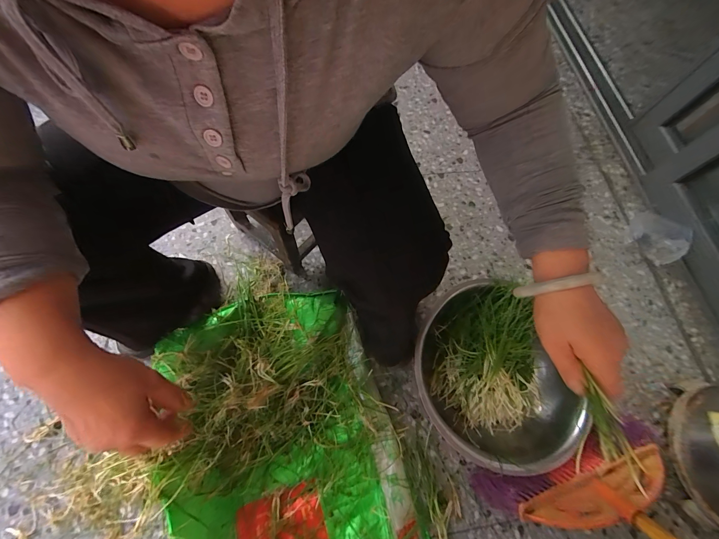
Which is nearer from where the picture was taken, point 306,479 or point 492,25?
point 492,25

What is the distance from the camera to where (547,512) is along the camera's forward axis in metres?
0.49

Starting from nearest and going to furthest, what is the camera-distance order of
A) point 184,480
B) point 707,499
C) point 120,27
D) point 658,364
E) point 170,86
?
point 120,27
point 170,86
point 184,480
point 707,499
point 658,364

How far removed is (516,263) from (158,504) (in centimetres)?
83.4

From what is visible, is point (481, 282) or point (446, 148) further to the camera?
point (446, 148)

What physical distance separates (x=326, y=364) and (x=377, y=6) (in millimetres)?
551

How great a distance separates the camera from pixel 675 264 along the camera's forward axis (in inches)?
29.90

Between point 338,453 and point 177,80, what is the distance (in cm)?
62.0

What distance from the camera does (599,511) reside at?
47.2 centimetres

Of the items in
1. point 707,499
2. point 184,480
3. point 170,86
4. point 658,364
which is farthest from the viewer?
point 658,364

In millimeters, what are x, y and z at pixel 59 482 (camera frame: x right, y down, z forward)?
(-534, 380, 540)

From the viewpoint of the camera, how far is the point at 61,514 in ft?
1.72

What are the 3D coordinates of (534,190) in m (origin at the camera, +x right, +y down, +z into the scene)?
(0.162, -0.074, 0.281)

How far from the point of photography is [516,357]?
0.56 metres

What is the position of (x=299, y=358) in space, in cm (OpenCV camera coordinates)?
(-11.4, 17.0, 57.6)

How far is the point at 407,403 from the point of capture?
2.082 ft

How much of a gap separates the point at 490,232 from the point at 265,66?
706mm

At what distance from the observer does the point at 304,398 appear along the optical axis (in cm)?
59.1

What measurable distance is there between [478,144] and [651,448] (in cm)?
64.1

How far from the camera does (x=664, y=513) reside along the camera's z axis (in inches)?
23.48

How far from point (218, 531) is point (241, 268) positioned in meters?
0.48

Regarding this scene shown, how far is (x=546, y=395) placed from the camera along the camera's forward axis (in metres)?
0.62
